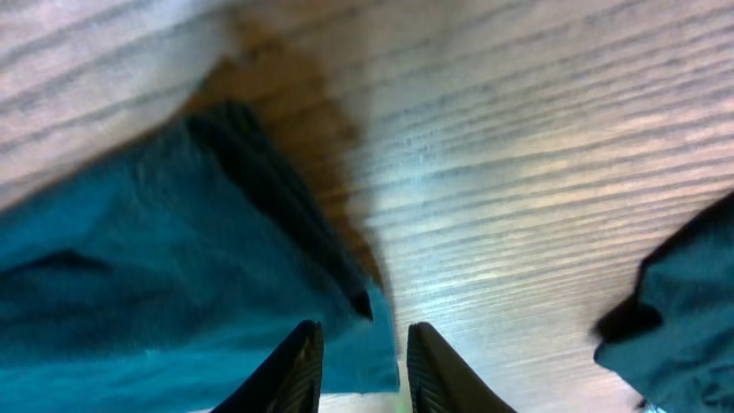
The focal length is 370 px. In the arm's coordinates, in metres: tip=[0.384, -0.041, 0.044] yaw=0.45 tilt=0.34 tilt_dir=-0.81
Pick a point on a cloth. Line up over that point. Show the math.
Cloth: at (666, 349)
Spot straight below the gripper: (349, 210)
Gap right in the picture ≈ 0.162 m
Gap up in the picture ≈ -0.097 m
Picture right, in the arm's axes = (cos(yaw), sin(yaw)) = (cos(0.45), sin(0.45)) = (0.900, 0.435)
Picture up, in the arm's axes = (-sin(yaw), cos(yaw)) = (-0.435, 0.900)
Move = gap right × picture right + gap up × picture up = 0.162 × (0.900, 0.435) + (-0.097) × (-0.435, 0.900) = (0.188, -0.017) m
Target = tip + move = (0.384, -0.041) + (0.188, -0.017) = (0.572, -0.058) m
Length of the move = √(0.188² + (-0.017)²) = 0.189 m
Lined up to begin with (within 0.02 m)? 0.189 ≥ 0.02, so no
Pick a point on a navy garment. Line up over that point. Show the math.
Navy garment: at (174, 256)
Spot straight below the gripper: (349, 210)
Gap right in the picture ≈ -0.064 m
Gap up in the picture ≈ -0.015 m
Picture right, in the arm's axes = (cos(yaw), sin(yaw)) = (cos(0.45), sin(0.45)) = (0.900, 0.435)
Picture up, in the arm's axes = (-sin(yaw), cos(yaw)) = (-0.435, 0.900)
Move = gap right × picture right + gap up × picture up = -0.064 × (0.900, 0.435) + (-0.015) × (-0.435, 0.900) = (-0.051, -0.041) m
Target = tip + move = (0.384, -0.041) + (-0.051, -0.041) = (0.333, -0.082) m
Length of the move = √((-0.051)² + (-0.041)²) = 0.065 m
Lined up to begin with (within 0.02 m)? 0.065 ≥ 0.02, so no
